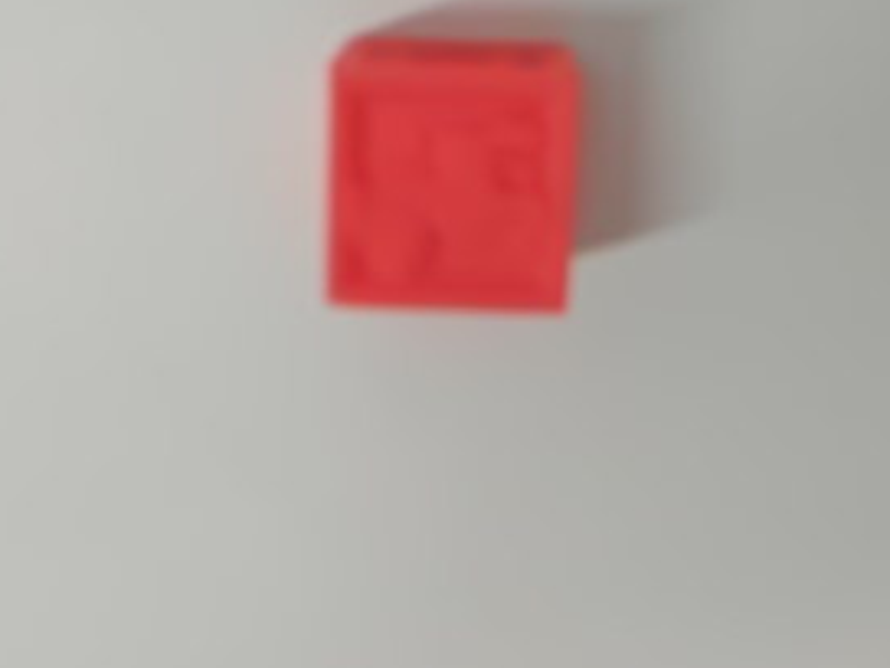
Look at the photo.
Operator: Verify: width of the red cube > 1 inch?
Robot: Yes
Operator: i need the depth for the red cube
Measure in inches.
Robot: Approximately 14.0 inches
